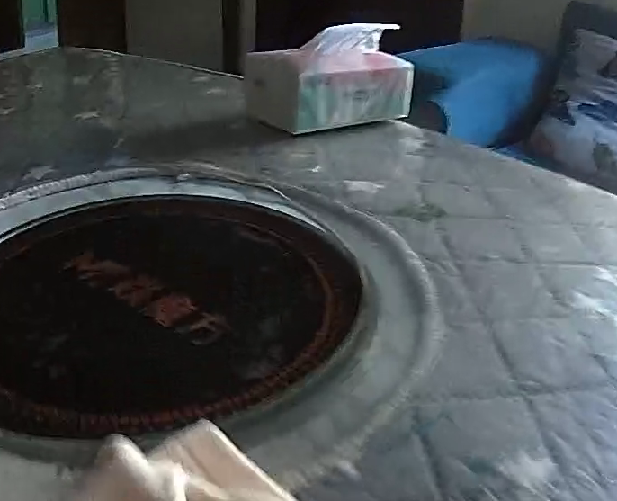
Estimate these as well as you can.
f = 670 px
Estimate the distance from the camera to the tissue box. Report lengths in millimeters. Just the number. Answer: 534
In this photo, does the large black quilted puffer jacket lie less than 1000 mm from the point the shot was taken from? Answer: Not in this picture.
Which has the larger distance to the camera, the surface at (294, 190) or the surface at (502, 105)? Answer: surface at (502, 105)
